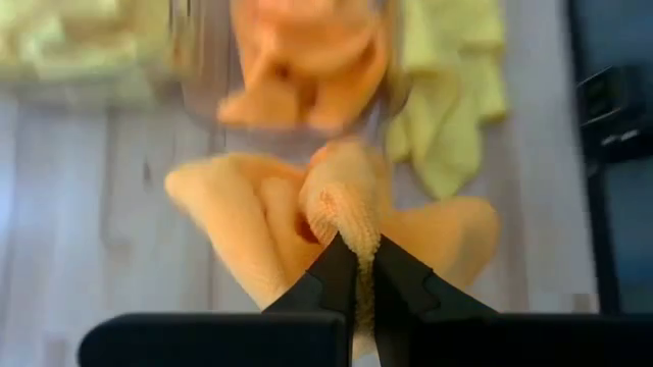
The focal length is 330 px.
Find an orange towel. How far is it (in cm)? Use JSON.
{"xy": [311, 42], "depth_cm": 27.3}
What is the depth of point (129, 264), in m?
0.330
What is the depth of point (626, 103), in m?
0.280
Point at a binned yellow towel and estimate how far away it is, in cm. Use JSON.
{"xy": [447, 65], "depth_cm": 29.6}
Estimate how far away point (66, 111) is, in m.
0.355
